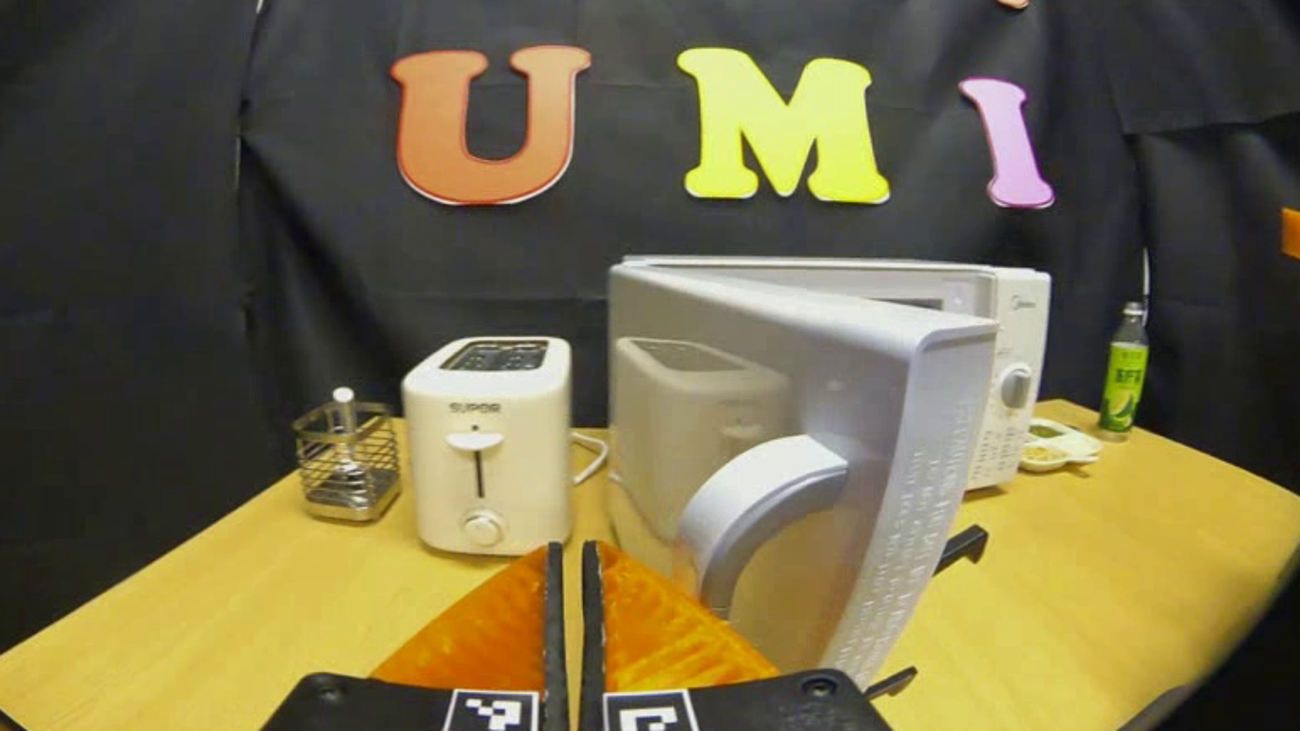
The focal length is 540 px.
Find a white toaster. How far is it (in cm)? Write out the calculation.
Location: (490, 383)
Edges: (409, 448), (569, 444)
Size in pixels = √((569 − 409)² + (448 − 444)²) = 160 px
Real size ≈ 11.2 cm
Depth = focal length × real size ÷ size in pixels = 540 × 11.2 ÷ 160 = 37.8 cm
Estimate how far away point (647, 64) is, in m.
0.751
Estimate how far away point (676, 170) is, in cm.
76.7
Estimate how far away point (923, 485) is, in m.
0.113
